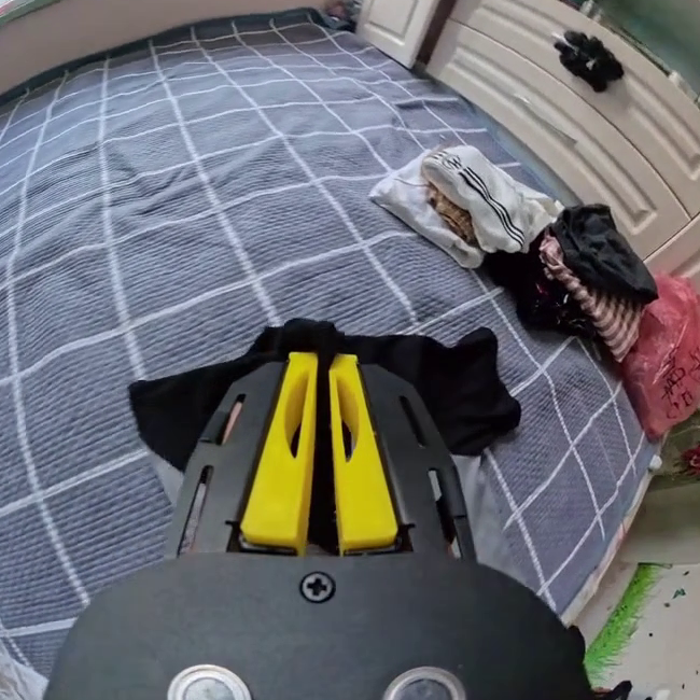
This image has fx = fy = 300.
* **depth at pixel (x=445, y=419):** 40 centimeters
* **farther from viewpoint pixel (x=67, y=297) vs pixel (x=194, y=133):** pixel (x=194, y=133)
* **sensor-to-pixel (x=186, y=116) distance:** 52 centimeters
* **more distant: pixel (x=110, y=375) or pixel (x=80, y=453):** pixel (x=110, y=375)
* **pixel (x=71, y=477) range from camera:** 24 centimeters
* **real distance pixel (x=186, y=116) to pixel (x=445, y=419):** 84 centimeters
* **est. distance pixel (x=80, y=453) to pixel (x=67, y=297):** 23 centimeters
* **distance from pixel (x=194, y=133) to pixel (x=110, y=375):** 55 centimeters
